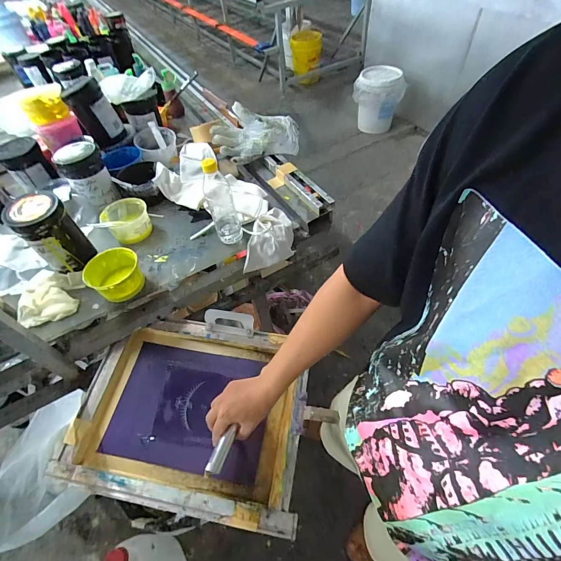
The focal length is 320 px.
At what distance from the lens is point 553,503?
0.204 m

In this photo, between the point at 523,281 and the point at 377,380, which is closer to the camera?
the point at 523,281

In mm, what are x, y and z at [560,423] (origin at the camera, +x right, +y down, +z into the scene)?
(176, 90, 203)

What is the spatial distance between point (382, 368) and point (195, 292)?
54.5 cm

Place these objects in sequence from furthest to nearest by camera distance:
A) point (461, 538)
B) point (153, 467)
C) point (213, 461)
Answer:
point (153, 467) → point (213, 461) → point (461, 538)

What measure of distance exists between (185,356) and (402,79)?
2.344m

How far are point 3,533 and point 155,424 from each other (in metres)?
0.670

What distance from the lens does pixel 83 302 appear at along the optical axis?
75.7cm

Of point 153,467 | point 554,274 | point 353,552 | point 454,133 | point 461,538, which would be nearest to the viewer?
point 554,274

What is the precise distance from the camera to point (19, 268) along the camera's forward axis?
828 mm

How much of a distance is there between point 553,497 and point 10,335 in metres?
0.769

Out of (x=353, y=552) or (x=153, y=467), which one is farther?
(x=353, y=552)

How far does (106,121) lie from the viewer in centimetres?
103.5

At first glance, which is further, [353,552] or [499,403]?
[353,552]

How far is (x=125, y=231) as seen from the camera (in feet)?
2.744

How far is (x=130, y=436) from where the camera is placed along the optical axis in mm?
691

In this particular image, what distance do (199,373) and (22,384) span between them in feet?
1.256

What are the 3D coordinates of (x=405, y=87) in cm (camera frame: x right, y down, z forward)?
(85.4, -132.4, 220.5)

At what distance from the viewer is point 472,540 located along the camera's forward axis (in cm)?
26.8

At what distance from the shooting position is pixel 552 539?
207 mm

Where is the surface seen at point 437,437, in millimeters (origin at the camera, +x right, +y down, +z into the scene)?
(141, 141, 288)

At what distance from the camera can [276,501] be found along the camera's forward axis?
60.9 cm

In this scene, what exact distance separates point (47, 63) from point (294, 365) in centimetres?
211.2
